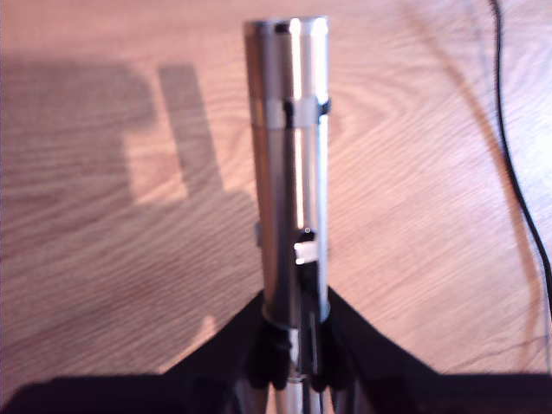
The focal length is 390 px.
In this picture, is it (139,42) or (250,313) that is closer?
(250,313)

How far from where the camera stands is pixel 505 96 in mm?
271

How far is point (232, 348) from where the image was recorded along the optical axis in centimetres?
9.0

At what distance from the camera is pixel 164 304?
0.177m

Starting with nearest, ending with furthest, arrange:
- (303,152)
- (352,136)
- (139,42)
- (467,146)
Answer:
(303,152), (139,42), (352,136), (467,146)

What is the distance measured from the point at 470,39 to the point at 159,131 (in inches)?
8.56

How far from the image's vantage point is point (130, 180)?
177 millimetres

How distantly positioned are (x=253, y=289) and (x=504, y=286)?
0.173 metres

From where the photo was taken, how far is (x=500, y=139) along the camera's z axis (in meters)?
0.265

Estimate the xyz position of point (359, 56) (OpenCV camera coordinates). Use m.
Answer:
(0.049, -0.088, 0.231)

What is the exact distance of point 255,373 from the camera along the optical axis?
0.313ft

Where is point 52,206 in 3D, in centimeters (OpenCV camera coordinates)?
(-9.2, 0.0, 16.5)

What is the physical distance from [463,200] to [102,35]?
0.725ft

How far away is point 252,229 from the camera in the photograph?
0.196 meters

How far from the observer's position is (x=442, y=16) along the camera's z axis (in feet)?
0.848

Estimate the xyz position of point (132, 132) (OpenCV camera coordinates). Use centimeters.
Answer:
(-6.5, -3.4, 18.0)

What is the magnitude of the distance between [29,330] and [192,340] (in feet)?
0.213

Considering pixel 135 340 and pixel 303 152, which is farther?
pixel 135 340

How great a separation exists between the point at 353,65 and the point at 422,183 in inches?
3.22

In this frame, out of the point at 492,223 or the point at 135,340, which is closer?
the point at 135,340

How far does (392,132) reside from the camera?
0.234m

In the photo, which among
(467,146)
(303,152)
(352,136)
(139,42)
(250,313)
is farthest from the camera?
(467,146)

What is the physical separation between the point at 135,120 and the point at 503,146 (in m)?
0.234
